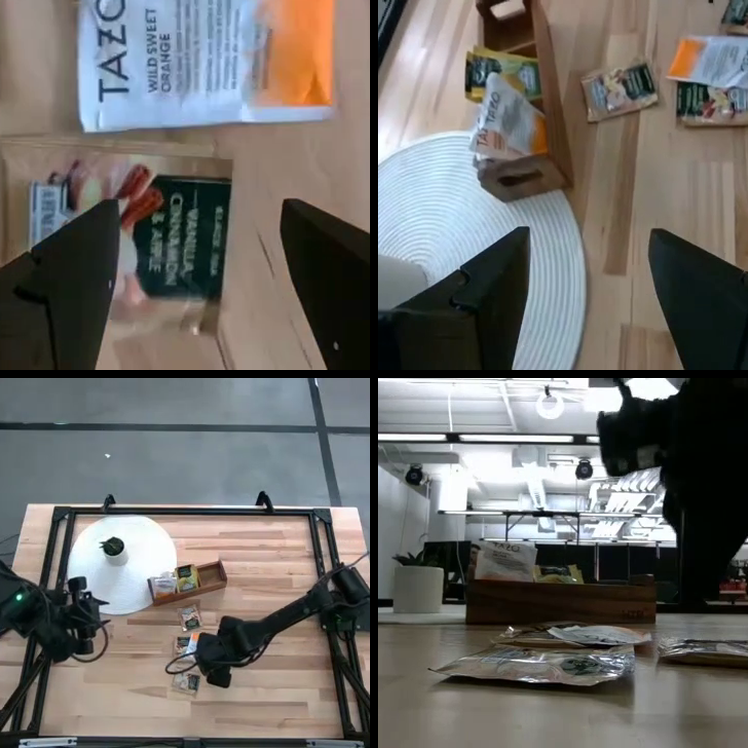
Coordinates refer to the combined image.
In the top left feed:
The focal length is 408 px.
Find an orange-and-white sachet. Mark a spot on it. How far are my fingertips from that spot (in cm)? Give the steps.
Where the fingertips would meet: at (208, 213), depth ≈ 10.9 cm
Orange-and-white sachet: at (206, 25), depth ≈ 12.7 cm
Forward = object depth - fingertip depth = 12.7 - 10.9 = 1.8 cm
Right of the fingertips ≈ 0.1 cm
Down from the fingertips ≈ -5.5 cm
Distance = √(forward² + right² + down²) = √(1.8² + 0.1² + (-5.5)²) = 5.8 cm
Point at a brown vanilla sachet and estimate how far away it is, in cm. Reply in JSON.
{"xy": [137, 238], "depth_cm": 13.5}
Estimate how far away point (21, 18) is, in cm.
13.0
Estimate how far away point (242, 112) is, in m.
0.132
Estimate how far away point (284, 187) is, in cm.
13.9
